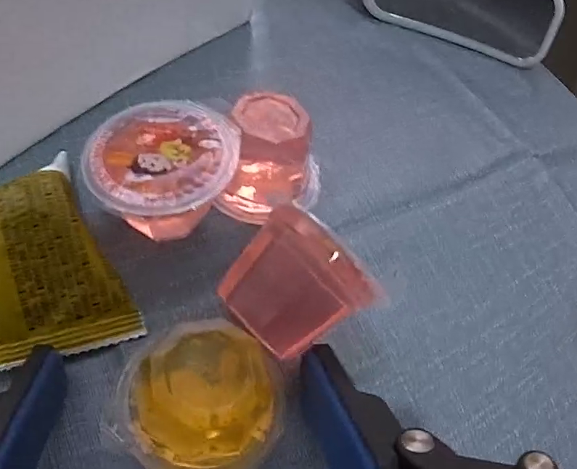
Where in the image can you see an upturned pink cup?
(x=272, y=141)
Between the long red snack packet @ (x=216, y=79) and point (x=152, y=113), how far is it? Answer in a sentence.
The camera can't see the long red snack packet from here.
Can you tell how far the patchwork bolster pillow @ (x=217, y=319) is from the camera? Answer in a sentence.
I can't see the patchwork bolster pillow here.
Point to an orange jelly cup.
(x=203, y=406)
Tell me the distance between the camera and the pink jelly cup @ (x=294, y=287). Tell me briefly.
11.3 centimeters, roughly.
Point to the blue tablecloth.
(x=483, y=316)
